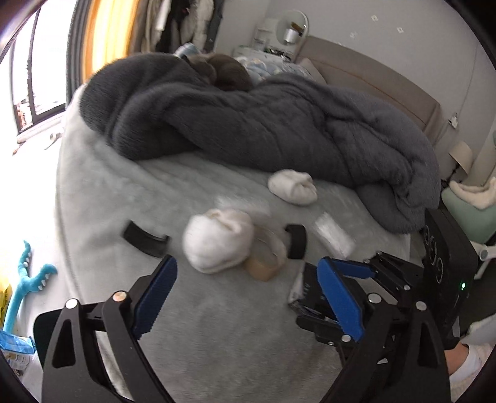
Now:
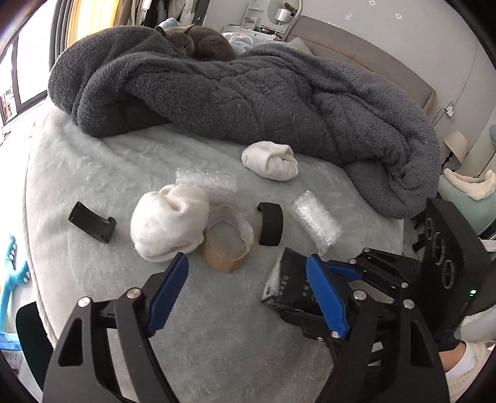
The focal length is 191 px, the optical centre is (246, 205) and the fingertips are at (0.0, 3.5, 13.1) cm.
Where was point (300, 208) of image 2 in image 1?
[320, 227]
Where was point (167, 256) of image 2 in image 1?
[218, 267]
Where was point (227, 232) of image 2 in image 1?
[262, 248]
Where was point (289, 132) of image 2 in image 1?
[308, 160]
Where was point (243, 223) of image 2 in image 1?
[276, 240]
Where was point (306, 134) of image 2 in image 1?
[322, 161]
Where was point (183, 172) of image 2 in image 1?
[224, 198]
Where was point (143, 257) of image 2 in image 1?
[197, 269]
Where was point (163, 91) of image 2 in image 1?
[199, 123]
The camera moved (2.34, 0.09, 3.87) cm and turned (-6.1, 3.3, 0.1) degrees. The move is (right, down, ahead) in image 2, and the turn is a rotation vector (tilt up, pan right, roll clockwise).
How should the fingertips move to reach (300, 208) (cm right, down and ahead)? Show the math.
Same point in image 1: (320, 227)
Lens distortion: small
Corrected for the turn = (320, 227) rotated by (6.1, -3.3, -0.1) degrees = (307, 206)
Shift in x = 307 - 300 = 7 px, too small to triangulate
Depth ~ 19.9 cm
Right of the camera = (x - centre x) * depth / focal length = (300 - 246) * 19.9 / 191 = 5.6 cm
Down from the camera = (y - centre y) * depth / focal length = (208 - 205) * 19.9 / 191 = 0.3 cm
Offset = (right, down, depth) - fingertips = (5.6, 0.3, 19.9) - (0.0, 3.5, 13.1) = (5.6, -3.2, 6.8) cm
Between the fingers? no
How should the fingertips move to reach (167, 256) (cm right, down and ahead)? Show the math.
Same point in image 1: (218, 267)
Lens distortion: too large to triangulate
Depth ~ 12.7 cm
Right of the camera ~ -5.7 cm
Down from the camera ~ 3.7 cm
Offset = (right, down, depth) - fingertips = (-5.7, 3.7, 12.7) - (0.0, 3.5, 13.1) = (-5.7, 0.2, -0.4) cm
Between the fingers? no
